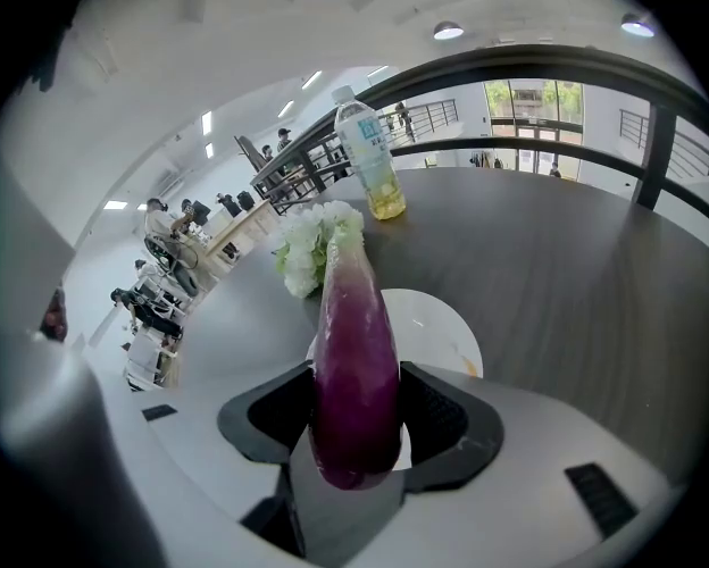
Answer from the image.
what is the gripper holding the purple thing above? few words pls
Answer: a white plate
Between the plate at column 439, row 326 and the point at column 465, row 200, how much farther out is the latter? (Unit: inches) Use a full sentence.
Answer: Relative to the camera, the point at column 465, row 200 is deeper than the plate at column 439, row 326 by 4.0 in.
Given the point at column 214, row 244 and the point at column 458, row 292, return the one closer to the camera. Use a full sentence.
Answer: Measured from the camera, the closer of the point at column 214, row 244 and the point at column 458, row 292 is the point at column 458, row 292.
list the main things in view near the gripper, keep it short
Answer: eggplant, plate, bottle, white cauliflower-like item, table
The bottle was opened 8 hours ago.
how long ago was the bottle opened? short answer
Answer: 8 hours ago
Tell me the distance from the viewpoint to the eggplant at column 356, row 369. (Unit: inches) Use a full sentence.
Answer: Relative to the camera, the eggplant at column 356, row 369 sits at a depth of 2.6 in.
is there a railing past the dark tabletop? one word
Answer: Yes
